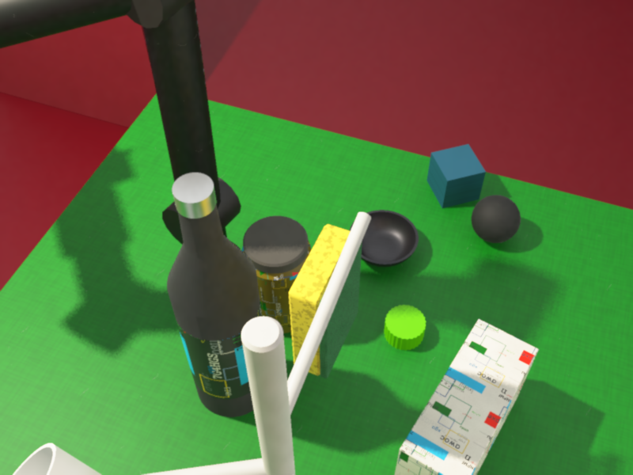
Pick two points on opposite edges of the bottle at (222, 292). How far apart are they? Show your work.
Physical size ≈ 7.2 cm
Edges: (171, 300), (258, 288)
Size in the image = sqrt((258 - 171)^2 + (300 - 288)^2) = 88 px
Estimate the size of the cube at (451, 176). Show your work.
Physical size ≈ 7.4 cm
Edges: (428, 182), (483, 168)
Size in the image = sqrt((483 - 428)^2 + (182 - 168)^2) = 57 px
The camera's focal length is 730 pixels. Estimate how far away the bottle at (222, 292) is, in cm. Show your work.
Depth = focal length * physical size / size in the image = 730 * 7.2 / 88 = 59.7 cm
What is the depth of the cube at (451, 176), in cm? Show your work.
Depth = focal length * physical size / size in the image = 730 * 7.4 / 57 = 94.8 cm
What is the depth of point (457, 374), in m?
0.660
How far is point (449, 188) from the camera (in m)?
0.887
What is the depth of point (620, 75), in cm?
231.0
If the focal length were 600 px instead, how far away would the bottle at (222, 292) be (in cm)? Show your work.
Depth = focal length * physical size / size in the image = 600 * 7.2 / 88 = 49.1 cm
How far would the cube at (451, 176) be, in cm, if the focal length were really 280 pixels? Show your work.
Depth = focal length * physical size / size in the image = 280 * 7.4 / 57 = 36.4 cm
